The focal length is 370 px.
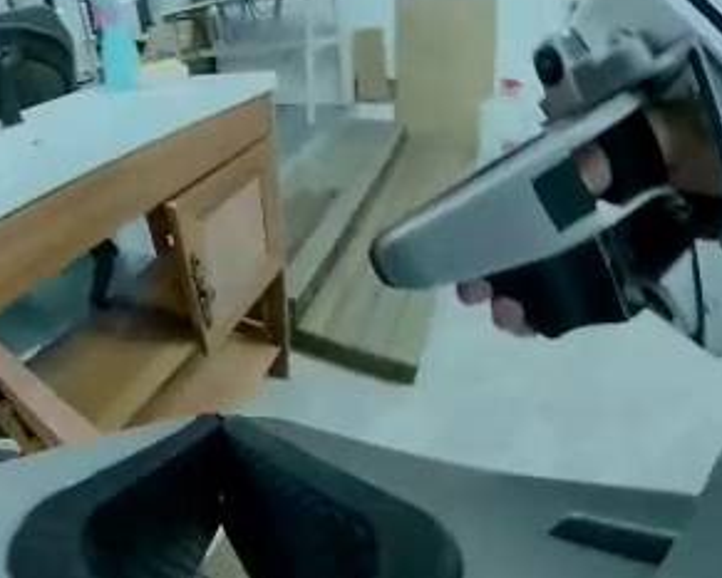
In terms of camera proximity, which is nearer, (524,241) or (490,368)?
(524,241)

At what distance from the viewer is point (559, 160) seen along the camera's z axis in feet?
0.380

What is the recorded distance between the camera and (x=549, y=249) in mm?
127

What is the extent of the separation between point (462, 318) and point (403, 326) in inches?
10.21

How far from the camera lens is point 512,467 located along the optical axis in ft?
2.865

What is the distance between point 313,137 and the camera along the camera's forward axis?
1873mm

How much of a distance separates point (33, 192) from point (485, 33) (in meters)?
2.475

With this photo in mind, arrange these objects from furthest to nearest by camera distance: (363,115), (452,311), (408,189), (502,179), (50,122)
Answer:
(363,115)
(408,189)
(452,311)
(50,122)
(502,179)

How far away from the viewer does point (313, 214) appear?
51.95 inches

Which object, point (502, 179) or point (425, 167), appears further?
point (425, 167)

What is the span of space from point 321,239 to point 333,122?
1.223m

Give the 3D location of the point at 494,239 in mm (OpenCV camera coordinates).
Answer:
(45, -15, 129)

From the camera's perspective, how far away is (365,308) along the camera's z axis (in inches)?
43.79

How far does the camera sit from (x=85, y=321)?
0.528m

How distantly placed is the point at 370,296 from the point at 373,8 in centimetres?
196.4

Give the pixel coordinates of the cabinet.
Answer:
(117, 274)

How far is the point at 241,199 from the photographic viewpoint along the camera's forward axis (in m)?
0.553

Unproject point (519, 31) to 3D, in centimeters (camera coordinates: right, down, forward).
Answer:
(103.2, -142.0, 197.3)
